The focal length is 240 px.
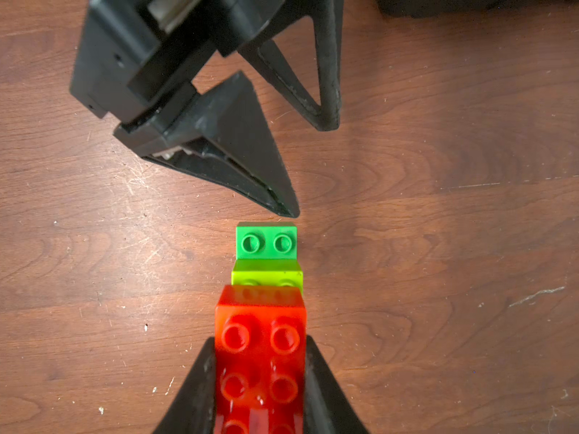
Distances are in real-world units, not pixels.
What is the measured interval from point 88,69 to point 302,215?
0.575 feet

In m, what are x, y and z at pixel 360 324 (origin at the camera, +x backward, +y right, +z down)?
(-0.241, 0.065, 0.094)

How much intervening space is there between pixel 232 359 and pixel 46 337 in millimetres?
254

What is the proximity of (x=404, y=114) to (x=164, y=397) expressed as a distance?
1.088 ft

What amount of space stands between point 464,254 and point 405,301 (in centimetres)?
6.7

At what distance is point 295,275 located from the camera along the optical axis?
100 millimetres

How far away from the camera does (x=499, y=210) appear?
0.245m

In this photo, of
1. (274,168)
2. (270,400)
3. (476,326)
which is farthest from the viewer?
(476,326)

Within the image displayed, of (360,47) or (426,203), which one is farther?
(426,203)

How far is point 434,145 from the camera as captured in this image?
0.231 metres

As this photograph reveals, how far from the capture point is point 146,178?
0.666ft

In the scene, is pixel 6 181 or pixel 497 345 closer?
pixel 6 181

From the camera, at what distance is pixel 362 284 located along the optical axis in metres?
0.237

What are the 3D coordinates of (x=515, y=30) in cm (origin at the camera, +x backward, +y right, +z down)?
(-22.8, 18.9, -14.7)

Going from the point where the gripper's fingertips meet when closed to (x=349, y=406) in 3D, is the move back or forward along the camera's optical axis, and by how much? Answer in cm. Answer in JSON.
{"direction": "back", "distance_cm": 2.9}

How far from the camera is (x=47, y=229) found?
0.197m

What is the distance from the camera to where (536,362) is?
26.7 centimetres

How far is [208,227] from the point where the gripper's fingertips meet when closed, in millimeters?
140

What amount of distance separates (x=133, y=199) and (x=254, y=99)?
0.574 ft

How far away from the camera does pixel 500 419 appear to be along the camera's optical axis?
270mm

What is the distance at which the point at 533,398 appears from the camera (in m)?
0.271

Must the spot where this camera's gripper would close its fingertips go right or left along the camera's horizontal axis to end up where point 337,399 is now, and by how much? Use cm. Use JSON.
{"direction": "right", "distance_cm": 2.4}

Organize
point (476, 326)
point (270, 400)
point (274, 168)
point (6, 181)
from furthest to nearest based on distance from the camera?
point (476, 326)
point (6, 181)
point (274, 168)
point (270, 400)

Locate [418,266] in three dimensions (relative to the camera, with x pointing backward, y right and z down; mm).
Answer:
(-241, 116, 42)

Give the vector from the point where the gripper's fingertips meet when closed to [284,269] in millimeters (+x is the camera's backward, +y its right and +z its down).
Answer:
(-5, 9, -29)

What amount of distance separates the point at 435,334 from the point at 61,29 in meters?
0.422
